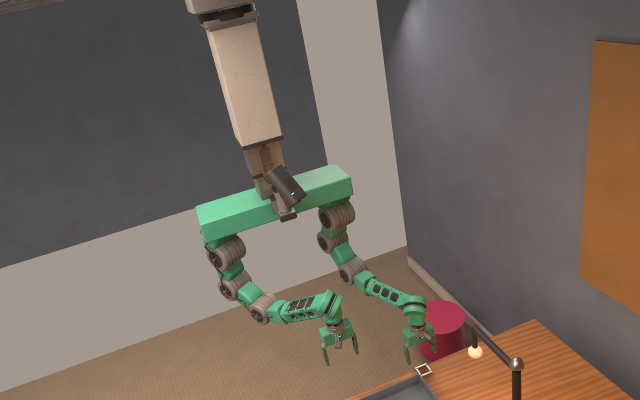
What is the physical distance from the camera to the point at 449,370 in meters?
1.932

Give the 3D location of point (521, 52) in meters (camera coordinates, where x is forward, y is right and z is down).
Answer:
(2.042, 0.843, -0.617)

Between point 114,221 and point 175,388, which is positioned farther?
point 114,221

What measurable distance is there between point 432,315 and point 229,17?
7.380 ft

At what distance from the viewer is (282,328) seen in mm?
3622

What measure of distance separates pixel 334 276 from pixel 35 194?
343.1cm

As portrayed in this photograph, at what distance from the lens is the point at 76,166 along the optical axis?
524.7 cm

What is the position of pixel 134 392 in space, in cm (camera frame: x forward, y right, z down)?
(331.9, -126.2, 130.9)

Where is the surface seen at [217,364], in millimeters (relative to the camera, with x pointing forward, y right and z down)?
(3411, -716, 1150)

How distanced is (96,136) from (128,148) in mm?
339

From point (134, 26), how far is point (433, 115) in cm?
349.2

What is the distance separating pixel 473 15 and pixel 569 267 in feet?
4.027

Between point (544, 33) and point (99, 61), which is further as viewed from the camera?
point (99, 61)

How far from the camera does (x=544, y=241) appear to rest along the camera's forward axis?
7.493 feet

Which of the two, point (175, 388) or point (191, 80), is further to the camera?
point (191, 80)

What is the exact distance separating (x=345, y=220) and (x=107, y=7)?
4.082 metres

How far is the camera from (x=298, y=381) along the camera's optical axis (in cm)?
313.6

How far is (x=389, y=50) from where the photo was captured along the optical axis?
125.80 inches

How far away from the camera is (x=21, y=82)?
4.796m

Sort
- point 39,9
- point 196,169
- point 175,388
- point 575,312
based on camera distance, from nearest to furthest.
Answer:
point 575,312, point 175,388, point 39,9, point 196,169

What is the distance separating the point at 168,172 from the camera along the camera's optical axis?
18.351 ft

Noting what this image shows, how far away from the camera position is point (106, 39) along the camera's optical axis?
4.898 m

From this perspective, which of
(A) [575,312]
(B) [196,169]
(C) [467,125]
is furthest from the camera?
(B) [196,169]
